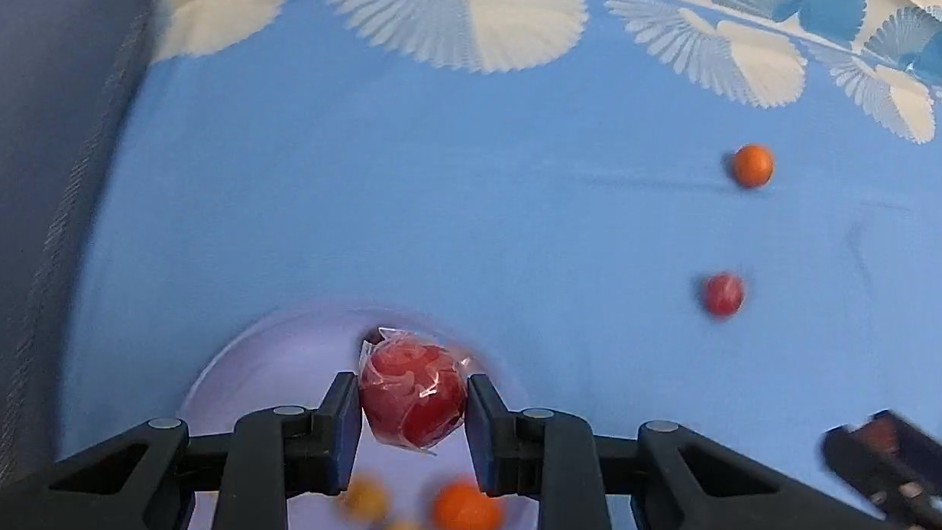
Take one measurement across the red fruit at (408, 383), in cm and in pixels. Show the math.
Physical size: about 3.0 cm
Edge pixels: (389, 339), (434, 444)
Size in the image = sqrt((434 - 389)^2 + (444 - 339)^2) = 114 px
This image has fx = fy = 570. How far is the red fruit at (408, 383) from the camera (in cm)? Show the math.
Distance from the camera = focal length * physical size / size in the image = 570 * 3.0 / 114 = 15.0 cm
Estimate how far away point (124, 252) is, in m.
0.338
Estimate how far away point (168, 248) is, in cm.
35.1
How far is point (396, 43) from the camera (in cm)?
47.9
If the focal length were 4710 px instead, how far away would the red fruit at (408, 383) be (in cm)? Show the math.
Distance from the camera = focal length * physical size / size in the image = 4710 * 3.0 / 114 = 123.9 cm
